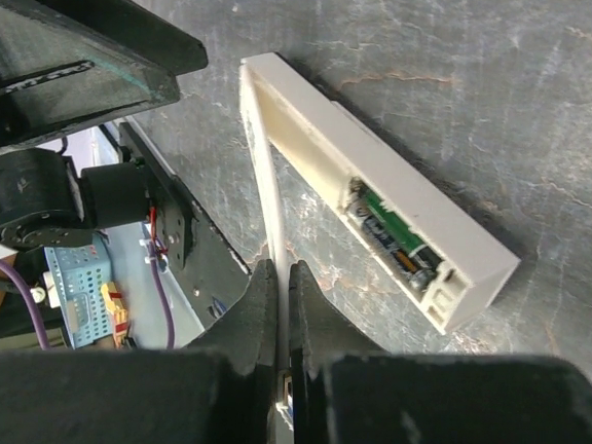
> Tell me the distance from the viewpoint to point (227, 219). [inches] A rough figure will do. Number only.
13
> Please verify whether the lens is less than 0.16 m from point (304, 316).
Yes.
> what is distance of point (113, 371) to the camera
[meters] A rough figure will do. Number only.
0.03
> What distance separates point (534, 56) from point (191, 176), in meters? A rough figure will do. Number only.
0.29
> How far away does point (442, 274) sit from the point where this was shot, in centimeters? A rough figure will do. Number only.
14
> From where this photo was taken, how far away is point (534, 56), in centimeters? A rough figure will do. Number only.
13
